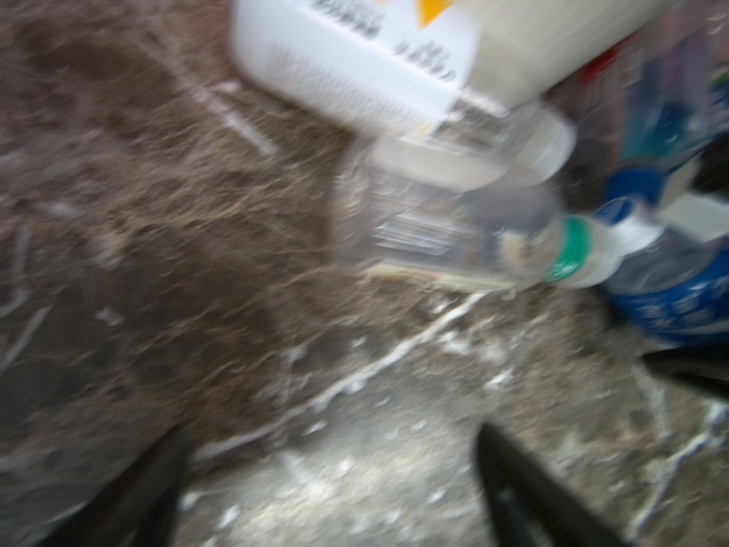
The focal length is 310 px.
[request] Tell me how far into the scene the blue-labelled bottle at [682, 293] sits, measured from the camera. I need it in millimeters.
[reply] 208
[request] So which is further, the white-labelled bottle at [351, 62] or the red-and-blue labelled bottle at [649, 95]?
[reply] red-and-blue labelled bottle
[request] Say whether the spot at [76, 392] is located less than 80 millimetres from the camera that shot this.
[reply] No.
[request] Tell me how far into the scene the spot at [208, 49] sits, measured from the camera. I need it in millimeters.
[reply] 158
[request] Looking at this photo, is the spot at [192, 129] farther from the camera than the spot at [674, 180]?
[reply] No.
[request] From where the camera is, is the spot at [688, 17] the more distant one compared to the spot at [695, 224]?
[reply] Yes.
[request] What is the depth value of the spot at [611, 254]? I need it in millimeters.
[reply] 188
